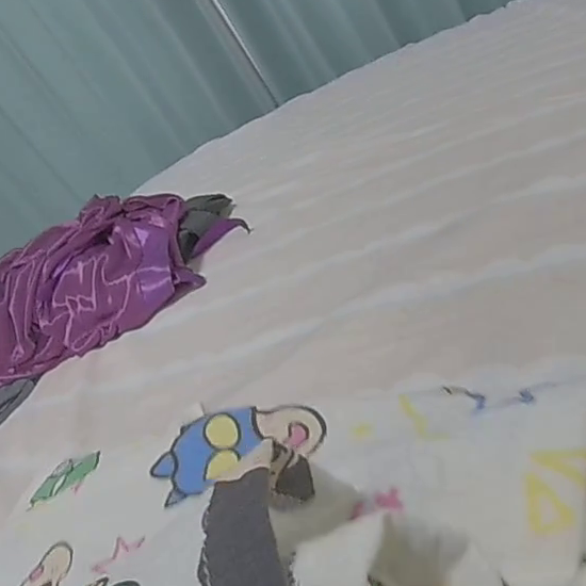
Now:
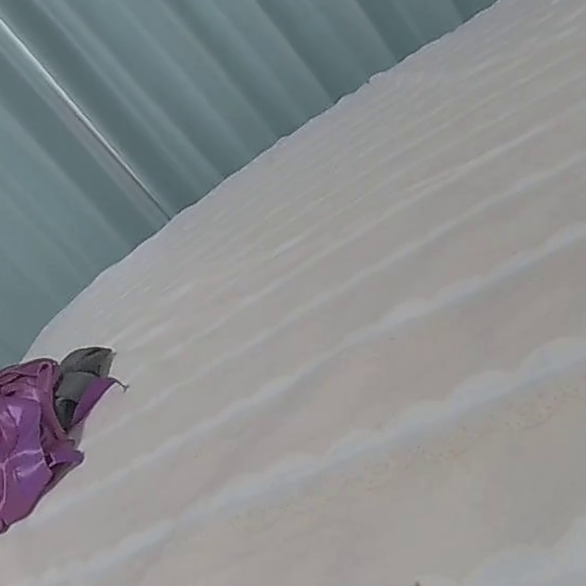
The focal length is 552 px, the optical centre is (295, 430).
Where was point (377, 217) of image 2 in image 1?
[521, 117]
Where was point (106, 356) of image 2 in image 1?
[227, 204]
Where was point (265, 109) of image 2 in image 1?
[393, 17]
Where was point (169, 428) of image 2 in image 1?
[307, 258]
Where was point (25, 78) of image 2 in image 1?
out of view
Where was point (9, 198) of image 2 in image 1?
[121, 60]
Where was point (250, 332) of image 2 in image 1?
[391, 192]
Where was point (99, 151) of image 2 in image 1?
[221, 28]
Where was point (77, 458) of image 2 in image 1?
[199, 281]
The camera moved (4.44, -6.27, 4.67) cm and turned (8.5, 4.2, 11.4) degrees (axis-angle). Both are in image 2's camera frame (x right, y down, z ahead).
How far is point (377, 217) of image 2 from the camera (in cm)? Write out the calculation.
Same point in image 1: (521, 117)
Lens distortion: too large to triangulate
Estimated depth: about 39.2 cm
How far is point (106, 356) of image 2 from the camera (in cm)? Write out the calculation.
Same point in image 1: (227, 204)
Lens distortion: too large to triangulate
Estimated depth: about 59.5 cm
